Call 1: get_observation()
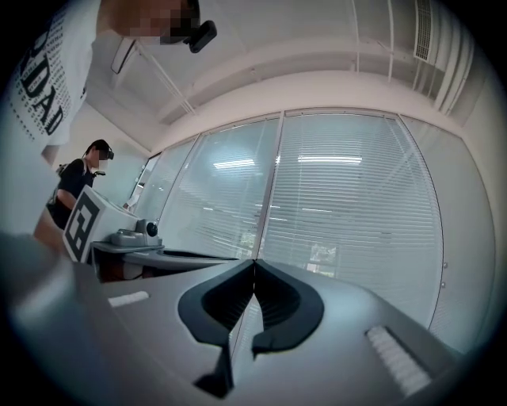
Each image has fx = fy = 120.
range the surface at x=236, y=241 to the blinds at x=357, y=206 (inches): 30.0
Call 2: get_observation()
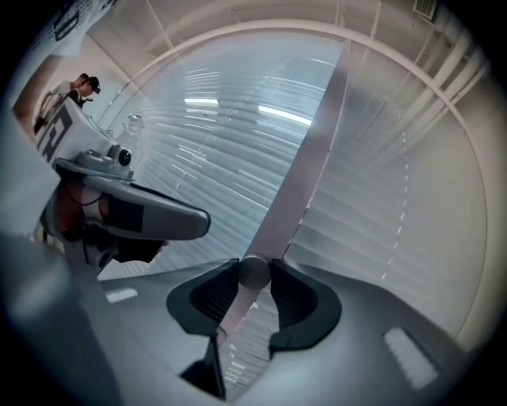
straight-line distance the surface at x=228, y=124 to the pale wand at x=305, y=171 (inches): 8.1
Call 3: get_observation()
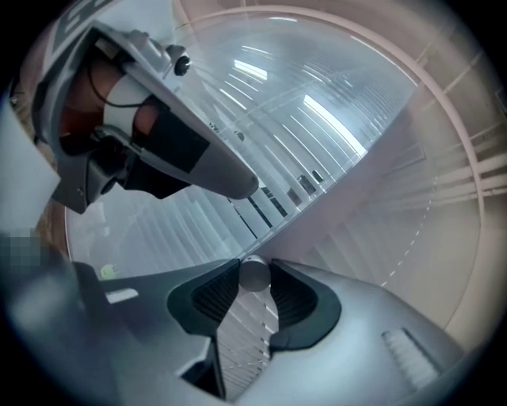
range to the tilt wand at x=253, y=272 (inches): 4.1
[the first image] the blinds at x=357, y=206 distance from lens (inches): 21.8
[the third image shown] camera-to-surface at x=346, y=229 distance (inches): 5.6
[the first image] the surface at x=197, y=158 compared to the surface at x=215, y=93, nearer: surface at x=197, y=158
